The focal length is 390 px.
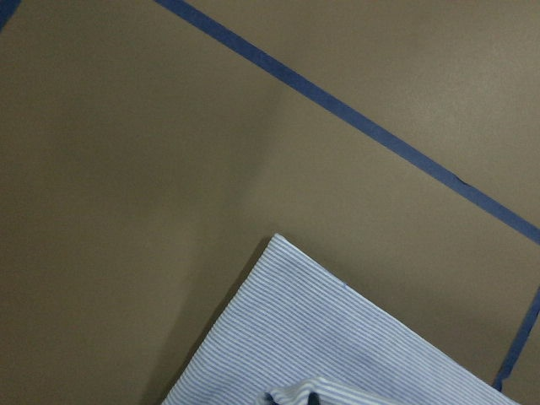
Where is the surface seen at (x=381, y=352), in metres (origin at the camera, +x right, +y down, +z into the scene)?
(0.071, 0.094, 0.249)

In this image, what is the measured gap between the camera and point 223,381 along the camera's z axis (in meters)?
0.23

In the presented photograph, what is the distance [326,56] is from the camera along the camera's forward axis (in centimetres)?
25.6

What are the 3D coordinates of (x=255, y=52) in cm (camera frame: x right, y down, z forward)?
(-1.0, -9.7, 24.9)

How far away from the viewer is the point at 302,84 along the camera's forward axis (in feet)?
0.83

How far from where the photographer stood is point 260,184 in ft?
0.82

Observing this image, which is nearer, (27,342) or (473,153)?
(27,342)

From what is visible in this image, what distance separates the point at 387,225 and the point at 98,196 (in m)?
0.18

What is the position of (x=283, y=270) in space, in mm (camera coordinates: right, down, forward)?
(8, 41, 243)

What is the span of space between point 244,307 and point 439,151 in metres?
0.17

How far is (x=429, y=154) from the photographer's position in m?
0.27

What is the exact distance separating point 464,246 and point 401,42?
14.5cm

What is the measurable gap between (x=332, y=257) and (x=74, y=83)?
0.19 meters

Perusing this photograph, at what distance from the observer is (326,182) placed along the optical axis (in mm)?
255

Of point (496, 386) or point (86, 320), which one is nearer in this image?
point (86, 320)

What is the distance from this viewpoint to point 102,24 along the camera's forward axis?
0.24 m

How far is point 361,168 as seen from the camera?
0.848ft

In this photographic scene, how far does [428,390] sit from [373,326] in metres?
0.05

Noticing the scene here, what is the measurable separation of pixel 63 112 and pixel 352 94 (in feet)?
0.59

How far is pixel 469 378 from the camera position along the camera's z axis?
0.26m

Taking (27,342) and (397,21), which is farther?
(397,21)
